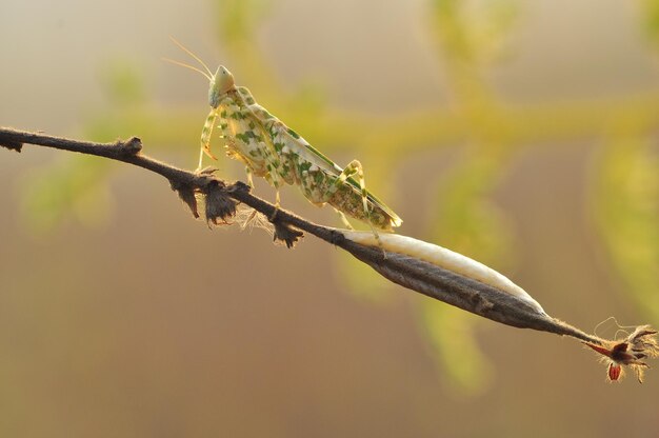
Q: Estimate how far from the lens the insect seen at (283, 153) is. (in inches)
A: around 6.7 inches
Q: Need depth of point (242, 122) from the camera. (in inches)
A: around 6.7 inches
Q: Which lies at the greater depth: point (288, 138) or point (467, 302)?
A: point (288, 138)
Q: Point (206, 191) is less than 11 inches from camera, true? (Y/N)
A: Y
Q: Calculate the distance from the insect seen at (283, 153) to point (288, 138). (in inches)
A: around 0.1 inches
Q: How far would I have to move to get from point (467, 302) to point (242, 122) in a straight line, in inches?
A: around 2.6 inches
